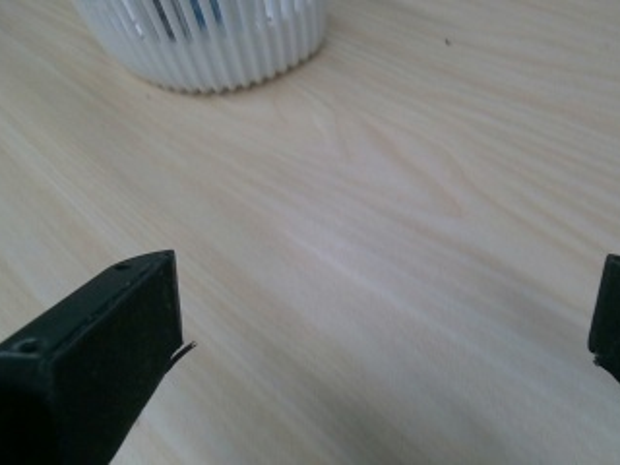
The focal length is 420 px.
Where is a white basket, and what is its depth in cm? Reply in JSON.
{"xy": [204, 45], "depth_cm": 19.5}
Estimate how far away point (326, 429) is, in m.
0.13
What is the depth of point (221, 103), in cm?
22.1
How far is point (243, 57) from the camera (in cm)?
20.5
